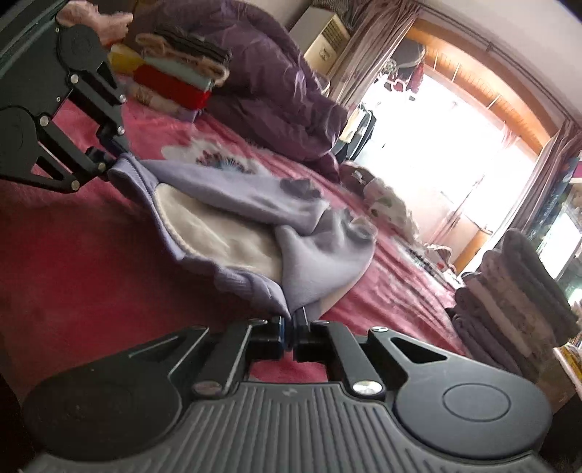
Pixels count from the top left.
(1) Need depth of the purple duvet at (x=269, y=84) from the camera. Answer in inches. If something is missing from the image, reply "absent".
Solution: 30.4 inches
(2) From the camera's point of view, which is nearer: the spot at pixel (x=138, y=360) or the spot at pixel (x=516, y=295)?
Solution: The spot at pixel (x=138, y=360)
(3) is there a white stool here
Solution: No
